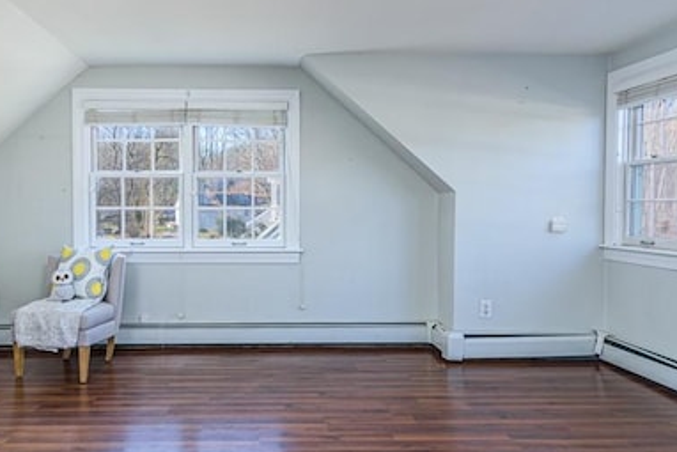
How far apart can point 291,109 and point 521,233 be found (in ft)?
6.64

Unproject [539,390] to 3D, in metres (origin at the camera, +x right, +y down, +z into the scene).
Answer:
(1.25, 1.04, 3.58)

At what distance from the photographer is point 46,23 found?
309cm

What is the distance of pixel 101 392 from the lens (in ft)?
10.8

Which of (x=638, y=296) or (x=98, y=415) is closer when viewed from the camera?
(x=98, y=415)

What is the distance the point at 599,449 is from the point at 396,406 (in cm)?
103

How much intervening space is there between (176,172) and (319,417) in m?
2.32

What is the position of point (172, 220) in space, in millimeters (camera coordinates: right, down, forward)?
(-1378, -47, 4331)

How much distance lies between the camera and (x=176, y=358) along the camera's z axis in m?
3.99

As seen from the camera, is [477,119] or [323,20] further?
[477,119]

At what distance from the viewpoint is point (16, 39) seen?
302 cm

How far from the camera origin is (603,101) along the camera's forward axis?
13.8ft

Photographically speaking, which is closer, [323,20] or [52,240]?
[323,20]

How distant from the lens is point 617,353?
4134 millimetres

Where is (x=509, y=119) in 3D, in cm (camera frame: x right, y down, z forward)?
(126, -80, 414)

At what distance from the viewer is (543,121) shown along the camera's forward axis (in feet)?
13.7

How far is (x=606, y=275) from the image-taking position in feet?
14.1

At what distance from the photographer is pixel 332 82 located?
3.97 metres

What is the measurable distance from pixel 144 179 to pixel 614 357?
3.83m

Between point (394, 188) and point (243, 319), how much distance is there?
1.63 meters

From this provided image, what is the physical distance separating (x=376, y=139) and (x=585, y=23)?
1644 millimetres
